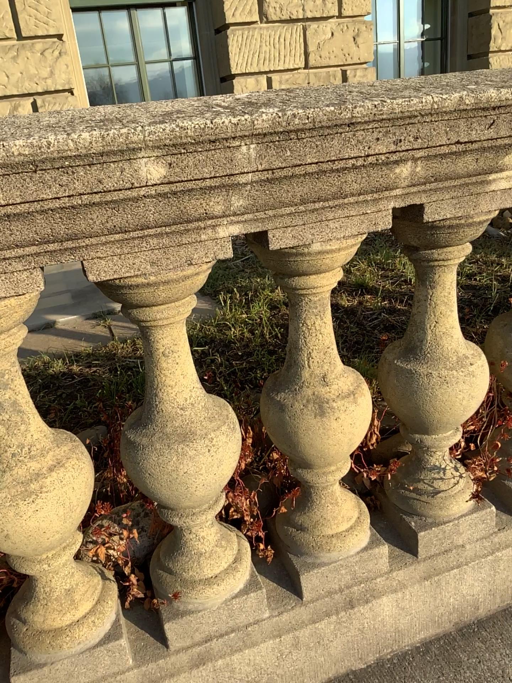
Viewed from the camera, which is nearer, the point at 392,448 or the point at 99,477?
the point at 99,477

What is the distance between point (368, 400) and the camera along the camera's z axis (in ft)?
3.27

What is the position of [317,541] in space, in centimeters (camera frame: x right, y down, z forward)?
(12, 40, 108)

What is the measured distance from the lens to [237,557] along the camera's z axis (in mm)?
1033

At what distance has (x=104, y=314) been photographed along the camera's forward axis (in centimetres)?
237

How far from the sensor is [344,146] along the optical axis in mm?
711

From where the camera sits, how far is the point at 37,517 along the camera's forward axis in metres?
0.83

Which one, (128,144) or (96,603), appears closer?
(128,144)

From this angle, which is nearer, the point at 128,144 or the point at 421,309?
the point at 128,144

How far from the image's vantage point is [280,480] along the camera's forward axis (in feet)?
4.01

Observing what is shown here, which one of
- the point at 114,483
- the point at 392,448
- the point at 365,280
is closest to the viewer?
the point at 114,483

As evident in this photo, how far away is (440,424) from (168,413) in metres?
0.52

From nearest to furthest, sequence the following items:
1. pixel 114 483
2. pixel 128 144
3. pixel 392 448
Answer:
pixel 128 144 < pixel 114 483 < pixel 392 448

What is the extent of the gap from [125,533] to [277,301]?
4.02 ft

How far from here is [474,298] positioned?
206 centimetres

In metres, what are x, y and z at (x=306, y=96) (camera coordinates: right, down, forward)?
(0.06, -0.29, 0.69)

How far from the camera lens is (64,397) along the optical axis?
169 centimetres

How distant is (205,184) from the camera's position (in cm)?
69

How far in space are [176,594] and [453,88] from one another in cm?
92

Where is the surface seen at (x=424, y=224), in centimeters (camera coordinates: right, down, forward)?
(28, -18, 93)

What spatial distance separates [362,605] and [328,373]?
483 millimetres

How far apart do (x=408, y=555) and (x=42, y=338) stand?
5.26ft

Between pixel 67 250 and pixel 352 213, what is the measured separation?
40 cm
